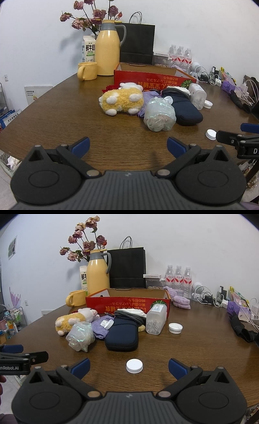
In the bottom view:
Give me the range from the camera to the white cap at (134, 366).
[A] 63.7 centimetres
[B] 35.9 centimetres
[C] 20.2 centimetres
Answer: C
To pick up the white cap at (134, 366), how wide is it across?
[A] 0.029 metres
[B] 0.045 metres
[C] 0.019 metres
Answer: A
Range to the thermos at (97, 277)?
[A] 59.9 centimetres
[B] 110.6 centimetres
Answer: A
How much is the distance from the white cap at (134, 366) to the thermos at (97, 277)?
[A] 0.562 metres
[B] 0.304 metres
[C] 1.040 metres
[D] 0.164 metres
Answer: A
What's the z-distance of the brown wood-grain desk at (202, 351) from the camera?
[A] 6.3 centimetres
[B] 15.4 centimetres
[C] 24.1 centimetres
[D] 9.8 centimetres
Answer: C
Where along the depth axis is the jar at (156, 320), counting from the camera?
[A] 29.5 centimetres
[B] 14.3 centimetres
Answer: A
